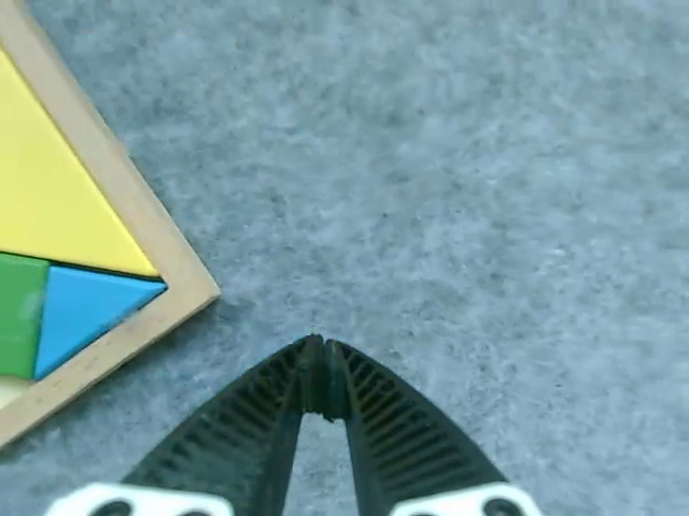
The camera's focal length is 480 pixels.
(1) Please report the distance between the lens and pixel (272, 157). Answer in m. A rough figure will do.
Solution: 0.15 m
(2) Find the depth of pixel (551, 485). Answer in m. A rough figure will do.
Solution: 0.14 m
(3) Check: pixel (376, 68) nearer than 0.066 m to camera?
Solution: No
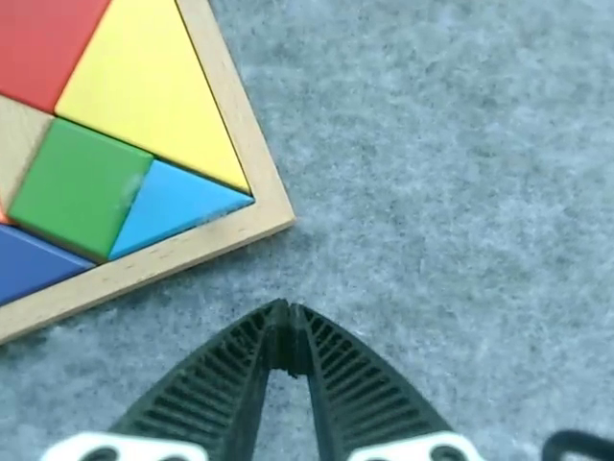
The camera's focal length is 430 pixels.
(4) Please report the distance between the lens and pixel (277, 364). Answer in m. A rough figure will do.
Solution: 0.12 m
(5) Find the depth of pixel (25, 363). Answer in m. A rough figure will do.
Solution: 0.14 m
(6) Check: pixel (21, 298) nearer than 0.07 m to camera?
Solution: No
